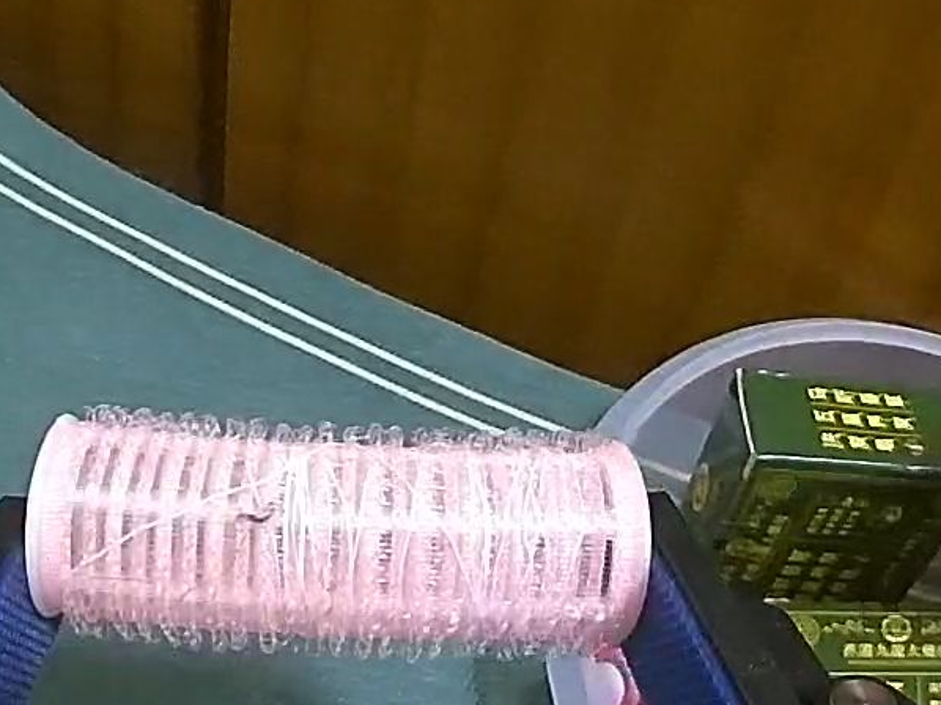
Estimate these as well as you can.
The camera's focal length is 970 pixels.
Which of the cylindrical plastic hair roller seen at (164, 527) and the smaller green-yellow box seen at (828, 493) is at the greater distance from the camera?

The smaller green-yellow box.

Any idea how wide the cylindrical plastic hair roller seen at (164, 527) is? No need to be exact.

Approx. 25mm.

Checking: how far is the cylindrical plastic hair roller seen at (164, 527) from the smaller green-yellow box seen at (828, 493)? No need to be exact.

Approx. 148mm.

